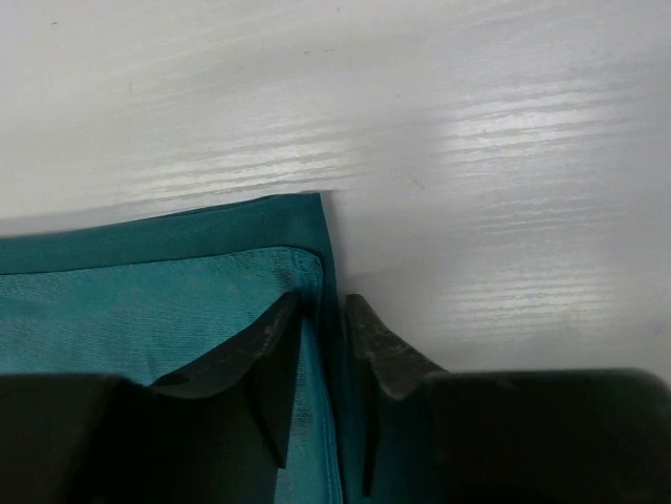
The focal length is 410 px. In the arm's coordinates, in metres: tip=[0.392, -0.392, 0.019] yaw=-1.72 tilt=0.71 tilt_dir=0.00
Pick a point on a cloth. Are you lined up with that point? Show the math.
Cloth: pixel (131, 299)
Spot straight below the gripper: (322, 302)
Gap right in the picture ≈ -0.077 m
Gap up in the picture ≈ -0.003 m
Picture right, in the arm's axes = (cos(yaw), sin(yaw)) = (cos(-1.72), sin(-1.72)) = (-0.149, -0.989)
Picture up, in the arm's axes = (-sin(yaw), cos(yaw)) = (0.989, -0.149)
Move = gap right × picture right + gap up × picture up = -0.077 × (-0.149, -0.989) + (-0.003) × (0.989, -0.149) = (0.009, 0.077) m
Target = tip + move = (0.392, -0.392) + (0.009, 0.077) = (0.401, -0.315) m
Distance to move = √(0.009² + 0.077²) = 0.078 m
Lined up (within 0.02 m)? 0.078 ≥ 0.02, so no
